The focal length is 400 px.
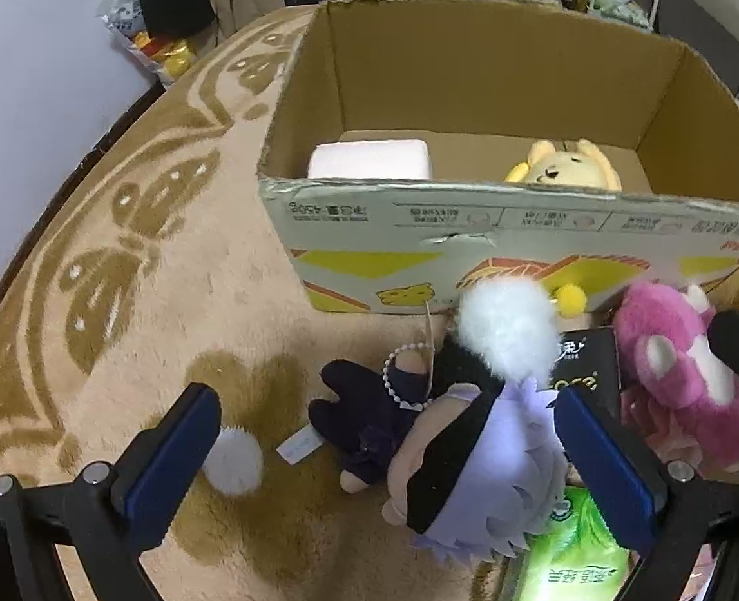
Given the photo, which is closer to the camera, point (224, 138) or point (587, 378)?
point (587, 378)

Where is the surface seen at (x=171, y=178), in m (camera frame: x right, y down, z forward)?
(-0.164, -0.096, 0.287)

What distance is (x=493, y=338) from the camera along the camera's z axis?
0.503ft

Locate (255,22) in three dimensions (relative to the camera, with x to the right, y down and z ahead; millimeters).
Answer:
(-176, -406, 467)

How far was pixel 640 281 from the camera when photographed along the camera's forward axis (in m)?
0.166

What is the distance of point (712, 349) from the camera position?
103 millimetres

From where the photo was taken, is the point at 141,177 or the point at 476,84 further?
the point at 141,177

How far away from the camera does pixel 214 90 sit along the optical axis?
0.356m

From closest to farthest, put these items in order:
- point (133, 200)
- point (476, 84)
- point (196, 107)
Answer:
point (476, 84)
point (133, 200)
point (196, 107)

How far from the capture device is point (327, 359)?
0.670 feet

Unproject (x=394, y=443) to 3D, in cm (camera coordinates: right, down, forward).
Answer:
(0.9, 5.7, 15.1)

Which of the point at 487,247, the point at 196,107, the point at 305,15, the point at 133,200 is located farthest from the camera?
the point at 305,15

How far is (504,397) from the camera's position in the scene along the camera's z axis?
148 millimetres

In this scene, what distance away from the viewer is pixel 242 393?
0.197 meters

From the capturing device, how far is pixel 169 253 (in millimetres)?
244

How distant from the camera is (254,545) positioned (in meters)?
0.159

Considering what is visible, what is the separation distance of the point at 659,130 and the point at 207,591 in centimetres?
40.1

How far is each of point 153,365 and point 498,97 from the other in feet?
0.901

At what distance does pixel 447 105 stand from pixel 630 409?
0.217 m

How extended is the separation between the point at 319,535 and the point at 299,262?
0.125 meters

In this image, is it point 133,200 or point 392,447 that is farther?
point 133,200

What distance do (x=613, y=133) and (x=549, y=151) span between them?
89mm

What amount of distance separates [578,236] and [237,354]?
0.176 m
